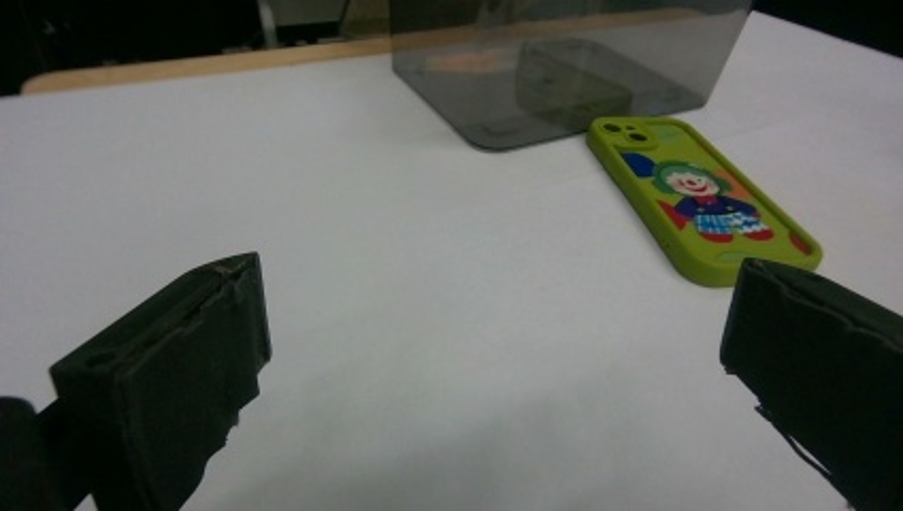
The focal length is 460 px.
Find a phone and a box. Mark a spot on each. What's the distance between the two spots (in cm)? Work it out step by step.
Phone: pixel (716, 222), depth ≈ 24.7 cm
Box: pixel (522, 67), depth ≈ 26.8 cm
Difference across the image ≈ 13.6 cm
Depth difference = 26.8 - 24.7 = 2.1 cm
Distance = sqrt(difference across the image^2 + depth difference^2) = sqrt(13.6^2 + 2.1^2) = 13.8 cm
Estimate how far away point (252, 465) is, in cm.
15.1
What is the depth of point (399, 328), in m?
0.20
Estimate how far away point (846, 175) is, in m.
0.32
